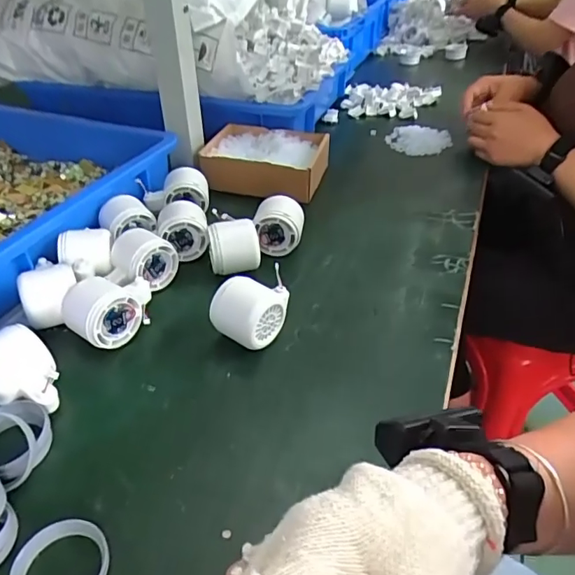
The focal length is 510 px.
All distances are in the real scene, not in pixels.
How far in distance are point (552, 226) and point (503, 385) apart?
35.5 centimetres

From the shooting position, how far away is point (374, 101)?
1.126 metres

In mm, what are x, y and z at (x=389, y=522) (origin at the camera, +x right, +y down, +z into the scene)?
(46, 106, 229)

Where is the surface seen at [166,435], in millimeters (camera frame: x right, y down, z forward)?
(-100, 122, 418)

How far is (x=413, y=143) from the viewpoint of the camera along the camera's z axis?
921 mm

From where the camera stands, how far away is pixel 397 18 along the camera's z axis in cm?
198.6

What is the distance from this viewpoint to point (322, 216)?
2.315 ft

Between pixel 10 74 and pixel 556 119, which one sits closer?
pixel 556 119

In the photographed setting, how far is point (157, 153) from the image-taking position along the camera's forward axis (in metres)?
0.740

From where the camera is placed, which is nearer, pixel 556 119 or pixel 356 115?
pixel 556 119

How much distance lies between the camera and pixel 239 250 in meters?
0.573

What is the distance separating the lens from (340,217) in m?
0.712

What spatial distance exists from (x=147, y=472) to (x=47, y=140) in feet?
2.234

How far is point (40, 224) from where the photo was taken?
0.547 meters

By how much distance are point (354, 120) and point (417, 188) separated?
0.251 meters

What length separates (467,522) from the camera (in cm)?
23.9

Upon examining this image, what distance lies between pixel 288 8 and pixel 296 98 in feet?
1.236

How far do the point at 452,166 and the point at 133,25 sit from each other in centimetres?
58.5

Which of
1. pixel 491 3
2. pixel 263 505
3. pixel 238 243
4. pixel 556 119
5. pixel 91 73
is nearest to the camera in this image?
pixel 263 505

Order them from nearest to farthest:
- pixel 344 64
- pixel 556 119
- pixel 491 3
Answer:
pixel 556 119, pixel 344 64, pixel 491 3

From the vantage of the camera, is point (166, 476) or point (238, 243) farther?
point (238, 243)

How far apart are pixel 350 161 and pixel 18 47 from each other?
24.80 inches

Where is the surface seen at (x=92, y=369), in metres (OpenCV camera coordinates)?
(-0.191, 0.081, 0.498)
